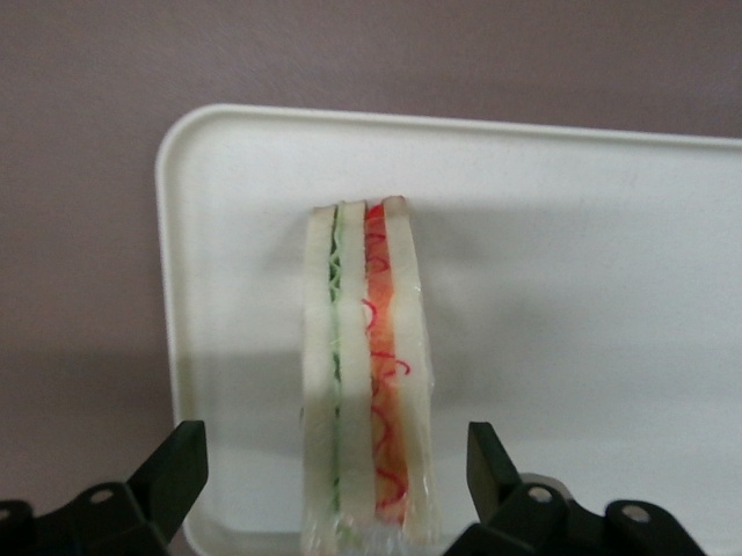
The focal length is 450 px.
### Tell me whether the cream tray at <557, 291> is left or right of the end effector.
The side of the gripper that the cream tray at <557, 291> is on is the right.

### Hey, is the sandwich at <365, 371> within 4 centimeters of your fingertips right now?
yes

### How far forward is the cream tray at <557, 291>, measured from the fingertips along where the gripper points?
The approach depth from the fingertips to the cream tray at <557, 291> is about 8.5 centimeters.

